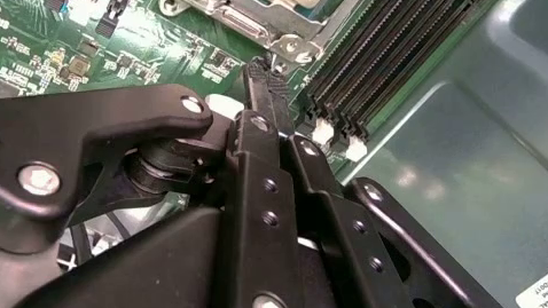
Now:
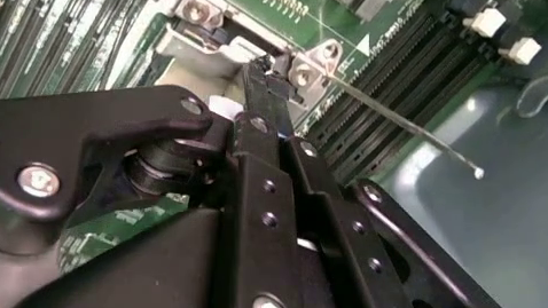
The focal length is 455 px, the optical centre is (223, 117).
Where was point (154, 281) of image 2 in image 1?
on the gripper
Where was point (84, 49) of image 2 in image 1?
out of view
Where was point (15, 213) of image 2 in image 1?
on the gripper
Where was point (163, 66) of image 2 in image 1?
out of view
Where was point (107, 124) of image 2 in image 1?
on the gripper
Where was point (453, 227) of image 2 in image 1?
out of view
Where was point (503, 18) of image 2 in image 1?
out of view
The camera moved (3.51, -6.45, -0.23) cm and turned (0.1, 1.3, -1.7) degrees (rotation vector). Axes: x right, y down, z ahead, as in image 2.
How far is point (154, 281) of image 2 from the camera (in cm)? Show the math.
Match in image 1: it moves with the camera, so can't triangulate
Depth by eye ≈ 6.8 cm
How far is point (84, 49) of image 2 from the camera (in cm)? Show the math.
Match in image 1: out of view, so can't triangulate
Depth by eye ≈ 16.0 cm
